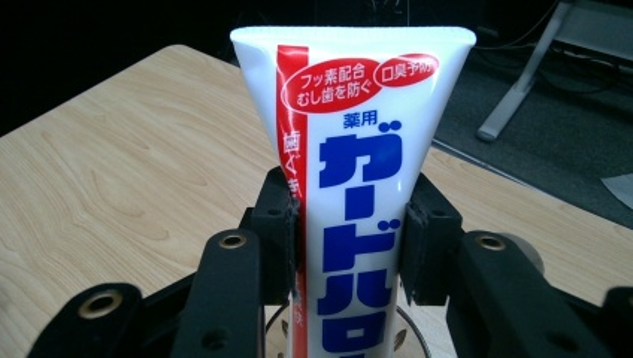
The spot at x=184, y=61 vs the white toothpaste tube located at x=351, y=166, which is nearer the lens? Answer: The spot at x=184, y=61 and the white toothpaste tube located at x=351, y=166 differ in depth, and the closer of them is the white toothpaste tube located at x=351, y=166.
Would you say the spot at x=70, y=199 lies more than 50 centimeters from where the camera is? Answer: No
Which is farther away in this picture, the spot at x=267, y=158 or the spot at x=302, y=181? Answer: Of the two, the spot at x=267, y=158 and the spot at x=302, y=181, the farther is the spot at x=267, y=158.
